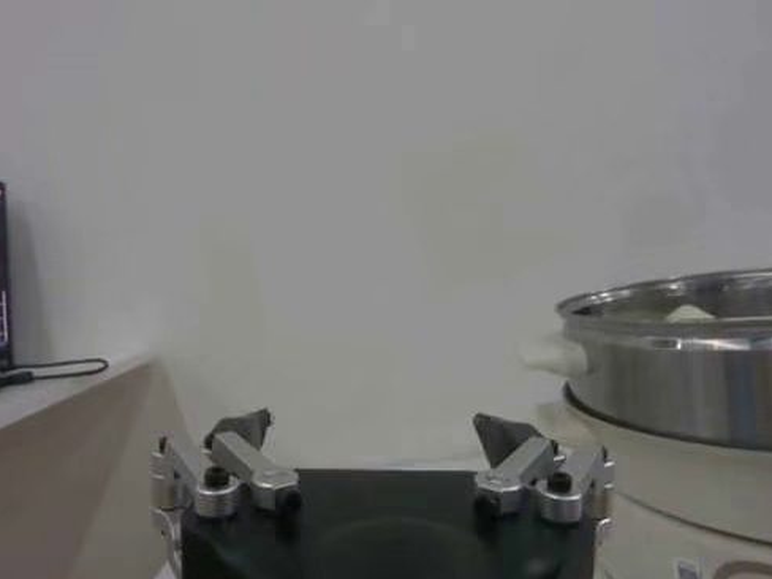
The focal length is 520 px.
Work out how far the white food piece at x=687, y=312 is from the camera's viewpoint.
The camera is 45.8 cm from the white food piece at x=687, y=312.

